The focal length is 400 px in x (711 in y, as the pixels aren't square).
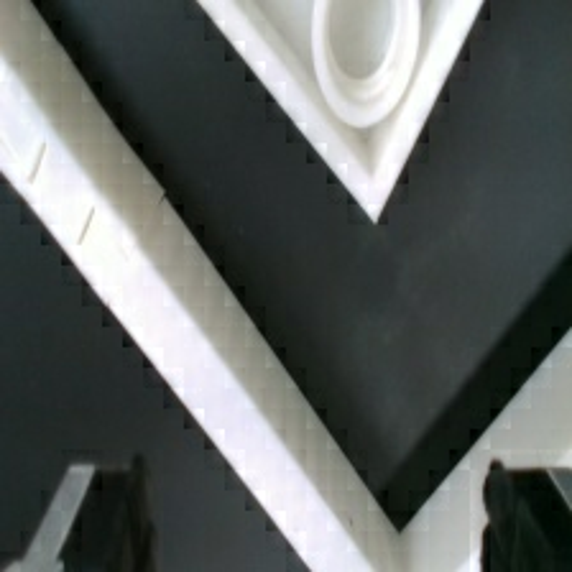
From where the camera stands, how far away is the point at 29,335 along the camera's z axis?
195 mm

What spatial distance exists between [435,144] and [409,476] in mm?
93

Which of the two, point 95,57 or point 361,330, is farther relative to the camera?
point 361,330

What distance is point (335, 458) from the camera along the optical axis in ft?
0.62

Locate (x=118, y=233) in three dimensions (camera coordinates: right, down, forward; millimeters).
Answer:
(-63, -10, 148)

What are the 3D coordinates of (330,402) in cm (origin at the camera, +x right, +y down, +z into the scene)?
(1.9, 3.2, 19.2)

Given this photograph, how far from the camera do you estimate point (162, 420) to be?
0.663ft

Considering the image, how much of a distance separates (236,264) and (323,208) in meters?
0.04

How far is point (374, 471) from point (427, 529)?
1.12 inches

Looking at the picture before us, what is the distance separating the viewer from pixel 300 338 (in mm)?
184

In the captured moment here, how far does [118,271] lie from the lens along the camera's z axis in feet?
0.50

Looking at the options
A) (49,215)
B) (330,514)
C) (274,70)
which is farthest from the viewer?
(330,514)

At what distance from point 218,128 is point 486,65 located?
0.10 m

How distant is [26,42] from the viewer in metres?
0.14

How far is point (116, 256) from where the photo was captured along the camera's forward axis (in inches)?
5.90

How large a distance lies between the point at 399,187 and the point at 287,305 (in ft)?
0.18

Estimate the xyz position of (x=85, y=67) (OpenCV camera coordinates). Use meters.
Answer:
(-0.081, -0.048, 0.161)

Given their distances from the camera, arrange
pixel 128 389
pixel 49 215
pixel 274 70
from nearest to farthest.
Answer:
pixel 274 70, pixel 49 215, pixel 128 389

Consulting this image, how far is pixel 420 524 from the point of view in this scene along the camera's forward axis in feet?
0.65

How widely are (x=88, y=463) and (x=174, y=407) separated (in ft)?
0.18

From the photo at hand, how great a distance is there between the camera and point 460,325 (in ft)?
0.58

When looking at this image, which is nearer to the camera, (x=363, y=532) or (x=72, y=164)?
(x=72, y=164)
